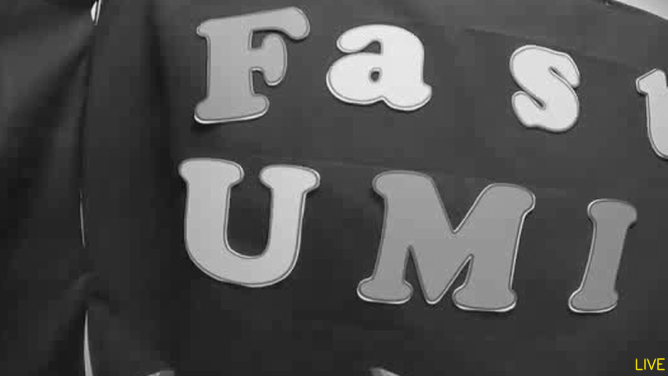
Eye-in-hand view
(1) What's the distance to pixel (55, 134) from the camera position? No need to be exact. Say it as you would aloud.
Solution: seven hundred sixty-two millimetres
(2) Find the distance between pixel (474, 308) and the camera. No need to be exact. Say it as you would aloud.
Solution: seven hundred eighty-four millimetres
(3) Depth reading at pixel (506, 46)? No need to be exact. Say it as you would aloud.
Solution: eight hundred twenty millimetres
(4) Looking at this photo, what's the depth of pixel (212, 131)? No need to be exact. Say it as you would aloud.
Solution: eight hundred thirty-nine millimetres
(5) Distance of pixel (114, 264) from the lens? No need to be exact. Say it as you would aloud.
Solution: eight hundred forty millimetres
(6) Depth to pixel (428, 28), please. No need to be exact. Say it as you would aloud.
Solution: eight hundred thirty-two millimetres
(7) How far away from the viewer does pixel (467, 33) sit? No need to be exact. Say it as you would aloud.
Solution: eight hundred twenty-seven millimetres
